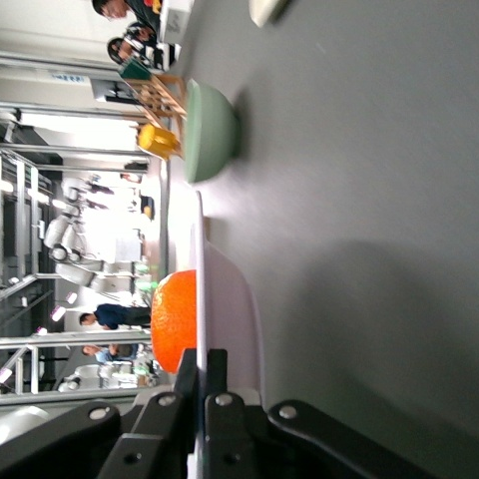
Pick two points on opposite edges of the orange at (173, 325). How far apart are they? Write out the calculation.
Actual size ≈ 5.9 cm
Endpoints: (173, 272), (173, 372)
Size in pixels = 372 - 272 = 100 px
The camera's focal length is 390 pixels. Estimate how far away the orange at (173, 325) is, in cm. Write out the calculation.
Depth = focal length · actual size / size in pixels = 390 · 5.9 / 100 = 23.0 cm
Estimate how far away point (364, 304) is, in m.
0.214
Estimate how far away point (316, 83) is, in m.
0.277
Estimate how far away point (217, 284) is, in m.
0.193
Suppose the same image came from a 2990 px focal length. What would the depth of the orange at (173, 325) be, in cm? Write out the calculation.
Depth = focal length · actual size / size in pixels = 2990 · 5.9 / 100 = 176.4 cm
